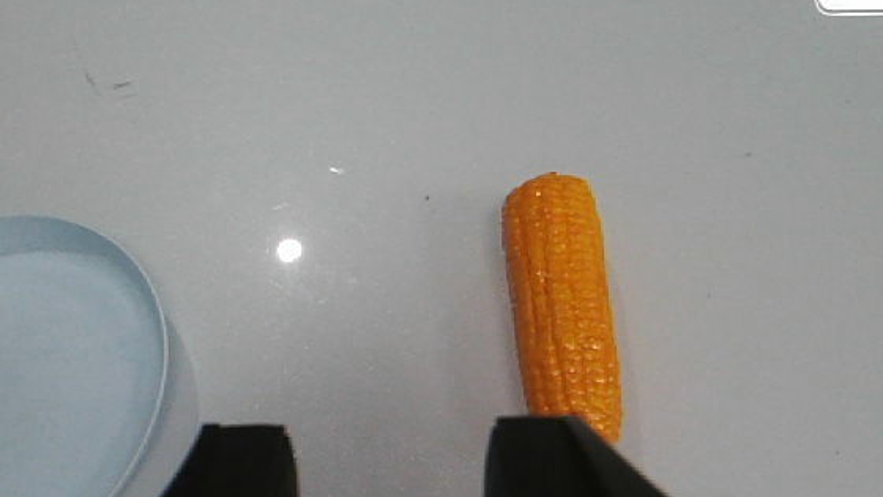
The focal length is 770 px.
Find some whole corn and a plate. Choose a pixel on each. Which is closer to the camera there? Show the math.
Whole corn: pixel (565, 340), depth: about 31.6 cm
Plate: pixel (22, 344), depth: about 38.8 cm
Depths: 31.6 < 38.8
Closer to the camera: whole corn
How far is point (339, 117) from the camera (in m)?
0.435
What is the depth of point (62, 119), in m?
0.456
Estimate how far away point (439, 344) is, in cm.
36.5
